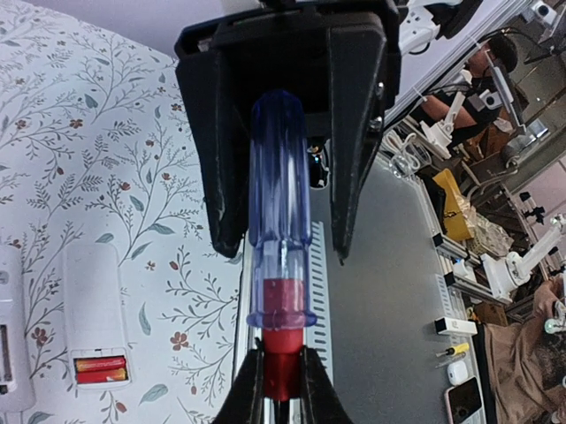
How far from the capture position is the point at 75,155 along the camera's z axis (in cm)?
29.2

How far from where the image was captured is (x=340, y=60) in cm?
9.8

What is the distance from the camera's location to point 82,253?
0.791ft

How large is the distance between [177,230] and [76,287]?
130 millimetres

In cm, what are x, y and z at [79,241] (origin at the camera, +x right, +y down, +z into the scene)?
(-19.6, 3.3, 24.9)

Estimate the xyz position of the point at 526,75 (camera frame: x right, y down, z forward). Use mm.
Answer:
(3170, -1705, 2726)

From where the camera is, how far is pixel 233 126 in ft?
0.385

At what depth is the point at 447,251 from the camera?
0.688 metres

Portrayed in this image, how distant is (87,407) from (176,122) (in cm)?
37.7

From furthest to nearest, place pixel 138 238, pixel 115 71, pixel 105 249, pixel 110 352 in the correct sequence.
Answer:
pixel 115 71, pixel 138 238, pixel 105 249, pixel 110 352

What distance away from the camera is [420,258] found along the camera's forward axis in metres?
0.595

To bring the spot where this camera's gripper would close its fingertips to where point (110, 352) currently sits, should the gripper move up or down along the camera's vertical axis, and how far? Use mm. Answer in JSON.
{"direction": "down", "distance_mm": 69}

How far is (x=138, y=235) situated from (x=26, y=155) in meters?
0.165

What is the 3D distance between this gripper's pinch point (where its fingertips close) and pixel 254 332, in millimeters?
229

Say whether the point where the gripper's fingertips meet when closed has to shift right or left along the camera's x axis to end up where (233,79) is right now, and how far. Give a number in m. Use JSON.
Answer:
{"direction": "left", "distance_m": 0.020}

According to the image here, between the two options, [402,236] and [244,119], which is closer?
[244,119]

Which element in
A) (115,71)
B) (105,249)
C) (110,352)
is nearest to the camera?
(110,352)

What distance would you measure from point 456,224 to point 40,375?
1.273m

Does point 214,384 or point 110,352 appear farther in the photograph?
point 214,384

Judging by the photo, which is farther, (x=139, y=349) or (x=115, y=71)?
(x=115, y=71)

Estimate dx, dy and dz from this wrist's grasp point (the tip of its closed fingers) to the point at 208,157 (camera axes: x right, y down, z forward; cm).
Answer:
(-2.7, -7.1, 1.7)

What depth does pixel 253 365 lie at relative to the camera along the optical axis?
7.9cm

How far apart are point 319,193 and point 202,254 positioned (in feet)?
0.825

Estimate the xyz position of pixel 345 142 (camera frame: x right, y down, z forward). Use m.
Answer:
(0.022, -0.022, 0.098)

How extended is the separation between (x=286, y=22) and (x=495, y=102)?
792mm

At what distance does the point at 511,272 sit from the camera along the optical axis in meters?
0.726

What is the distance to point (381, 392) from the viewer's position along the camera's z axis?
343 mm
